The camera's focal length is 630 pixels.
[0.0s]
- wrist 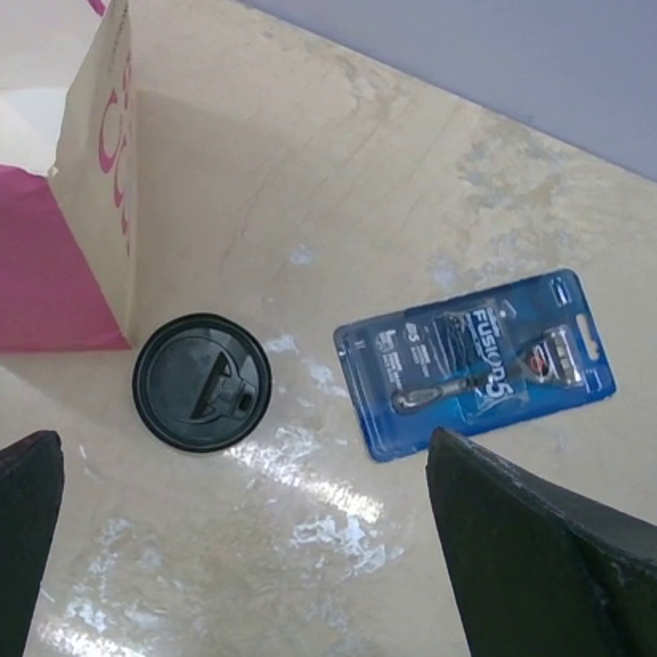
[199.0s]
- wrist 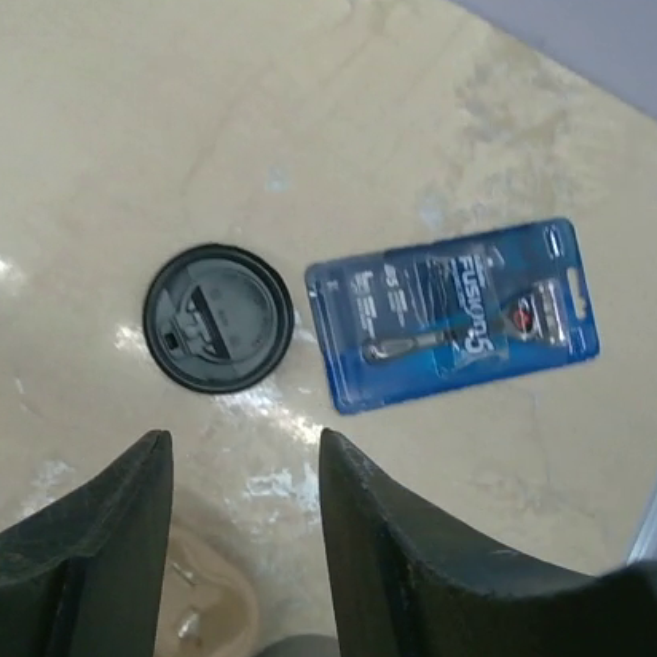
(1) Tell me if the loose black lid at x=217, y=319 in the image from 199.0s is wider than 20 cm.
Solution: no
